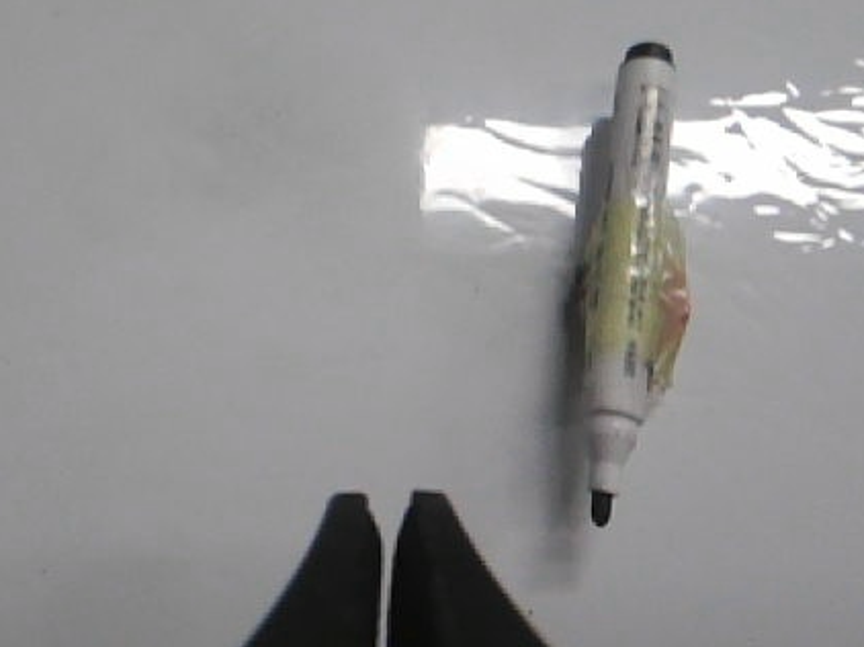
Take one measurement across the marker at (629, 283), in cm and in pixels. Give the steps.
Actual size ≈ 2.6 cm
Endpoints: (581, 285), (684, 282)
Size in the image = sqrt((684 - 581)^2 + (285 - 282)^2) = 103 px
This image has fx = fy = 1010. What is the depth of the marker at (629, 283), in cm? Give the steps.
Distance = focal length * actual size / size in the image = 1010 * 2.6 / 103 = 25.5 cm
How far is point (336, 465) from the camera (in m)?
0.258
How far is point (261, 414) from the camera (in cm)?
26.1
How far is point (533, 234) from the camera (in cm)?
28.4
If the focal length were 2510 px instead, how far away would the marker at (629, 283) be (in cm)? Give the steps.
Distance = focal length * actual size / size in the image = 2510 * 2.6 / 103 = 63.4 cm
